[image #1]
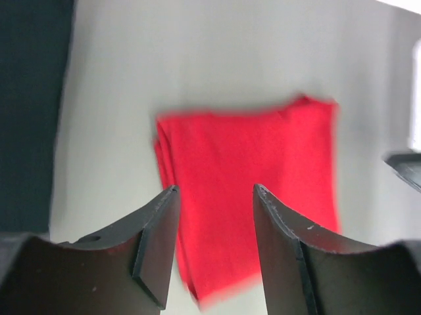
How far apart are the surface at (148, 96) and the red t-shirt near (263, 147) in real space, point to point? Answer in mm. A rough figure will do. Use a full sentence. The red t-shirt near (263, 147) lies at a distance from the surface at (148, 96) of about 148 millimeters.
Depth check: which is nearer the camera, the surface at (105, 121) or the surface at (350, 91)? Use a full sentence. Between the surface at (105, 121) and the surface at (350, 91), the one more in the foreground is the surface at (105, 121).
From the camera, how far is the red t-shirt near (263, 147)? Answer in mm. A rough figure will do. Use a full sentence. In camera coordinates, the red t-shirt near (263, 147) has a depth of 316 millimeters.
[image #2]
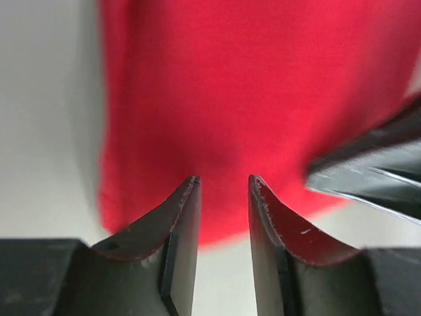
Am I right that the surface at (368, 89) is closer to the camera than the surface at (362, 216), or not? yes
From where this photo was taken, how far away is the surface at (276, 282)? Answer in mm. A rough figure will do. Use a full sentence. Relative to the camera, the surface at (276, 282) sits at a depth of 64 millimeters.
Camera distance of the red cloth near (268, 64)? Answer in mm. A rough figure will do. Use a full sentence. Along the camera's viewing axis, the red cloth near (268, 64) is 158 millimeters out.
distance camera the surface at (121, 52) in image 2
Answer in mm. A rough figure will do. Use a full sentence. The depth of the surface at (121, 52) in image 2 is 131 millimeters.
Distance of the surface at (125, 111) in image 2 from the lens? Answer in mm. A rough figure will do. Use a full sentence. The z-distance from the camera to the surface at (125, 111) in image 2 is 143 millimeters.
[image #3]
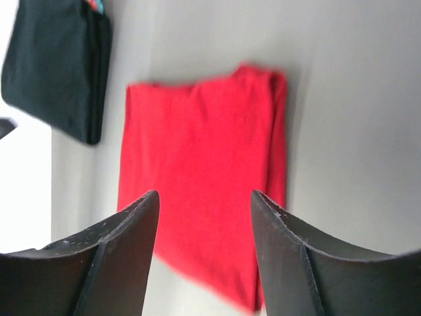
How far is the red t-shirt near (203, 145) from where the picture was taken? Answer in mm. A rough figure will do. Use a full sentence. The camera is separated from the red t-shirt near (203, 145) by 257 millimeters.
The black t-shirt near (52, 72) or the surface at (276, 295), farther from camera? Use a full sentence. Out of the black t-shirt near (52, 72) and the surface at (276, 295), the one further from the camera is the black t-shirt near (52, 72).
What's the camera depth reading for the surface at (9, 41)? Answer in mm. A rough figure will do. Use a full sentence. The surface at (9, 41) has a depth from the camera of 478 millimeters.
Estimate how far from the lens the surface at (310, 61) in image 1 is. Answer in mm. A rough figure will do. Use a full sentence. The surface at (310, 61) in image 1 lies at roughly 355 millimeters from the camera.
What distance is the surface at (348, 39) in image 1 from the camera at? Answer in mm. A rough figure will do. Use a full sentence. The surface at (348, 39) in image 1 lies at roughly 379 millimeters from the camera.
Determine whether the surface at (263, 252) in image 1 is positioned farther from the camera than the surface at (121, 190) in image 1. no
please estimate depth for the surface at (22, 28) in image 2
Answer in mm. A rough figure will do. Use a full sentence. In camera coordinates, the surface at (22, 28) in image 2 has a depth of 120 millimeters.
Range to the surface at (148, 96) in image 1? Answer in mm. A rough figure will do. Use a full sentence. The surface at (148, 96) in image 1 sits 273 millimeters from the camera.
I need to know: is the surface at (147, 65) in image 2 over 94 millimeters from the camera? yes
